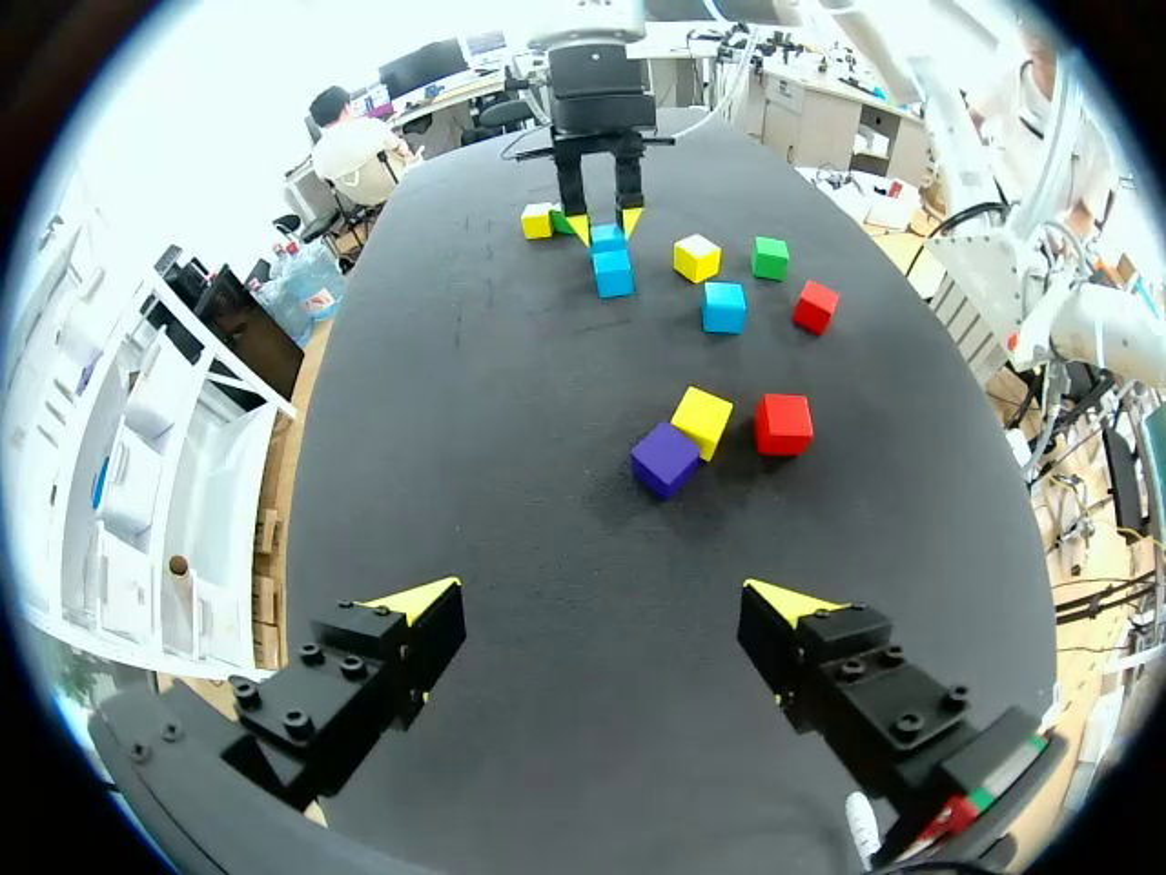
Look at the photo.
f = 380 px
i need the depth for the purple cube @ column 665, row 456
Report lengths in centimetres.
21.8 centimetres.
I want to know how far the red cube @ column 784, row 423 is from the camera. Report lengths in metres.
It's about 0.218 metres away.
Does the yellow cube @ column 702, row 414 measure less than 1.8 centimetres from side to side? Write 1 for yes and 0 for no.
0
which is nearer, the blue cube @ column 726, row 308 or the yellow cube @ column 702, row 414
The yellow cube is in front.
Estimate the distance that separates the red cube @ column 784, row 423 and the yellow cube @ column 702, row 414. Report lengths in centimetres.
It's about 5.3 centimetres.
